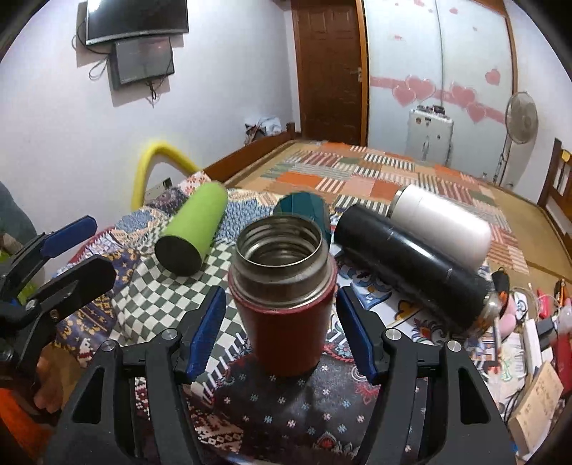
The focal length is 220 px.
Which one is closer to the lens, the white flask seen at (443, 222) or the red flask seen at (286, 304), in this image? the red flask
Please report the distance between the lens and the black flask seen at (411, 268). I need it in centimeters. 18.4 centimeters
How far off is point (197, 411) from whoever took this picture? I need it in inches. 5.8 inches
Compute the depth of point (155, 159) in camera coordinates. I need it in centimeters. 115.9 centimeters
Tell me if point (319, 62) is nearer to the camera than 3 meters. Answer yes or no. yes
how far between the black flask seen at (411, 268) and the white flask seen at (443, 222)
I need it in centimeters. 7.5 centimeters
